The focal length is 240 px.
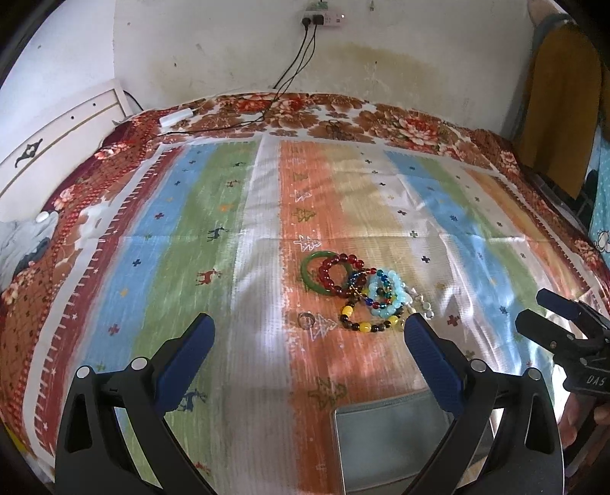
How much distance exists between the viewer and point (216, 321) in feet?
0.829

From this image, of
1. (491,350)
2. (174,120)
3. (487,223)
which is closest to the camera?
(491,350)

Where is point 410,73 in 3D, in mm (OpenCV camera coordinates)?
(455, -797, 748)

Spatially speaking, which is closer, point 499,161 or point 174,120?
point 174,120

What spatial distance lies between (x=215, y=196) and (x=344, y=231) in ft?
0.838

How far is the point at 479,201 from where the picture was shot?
54.1 centimetres

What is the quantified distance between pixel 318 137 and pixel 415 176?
324mm

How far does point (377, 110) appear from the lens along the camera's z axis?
816 millimetres

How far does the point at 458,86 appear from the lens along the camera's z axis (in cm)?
75.3

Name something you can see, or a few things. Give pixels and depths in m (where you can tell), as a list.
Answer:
- wall (228, 45)
- glossy striped cloth (266, 236): 0.363 m

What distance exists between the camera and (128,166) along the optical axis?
50.7 cm

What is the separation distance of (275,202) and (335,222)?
120 millimetres

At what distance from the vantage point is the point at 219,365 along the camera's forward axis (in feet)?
0.704

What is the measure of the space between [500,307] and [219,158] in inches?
27.40

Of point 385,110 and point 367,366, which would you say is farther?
point 385,110

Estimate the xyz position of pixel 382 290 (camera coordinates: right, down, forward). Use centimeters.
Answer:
(10.0, 5.3, 30.7)

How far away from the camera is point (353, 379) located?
22.3cm

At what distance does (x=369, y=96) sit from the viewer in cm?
84.9
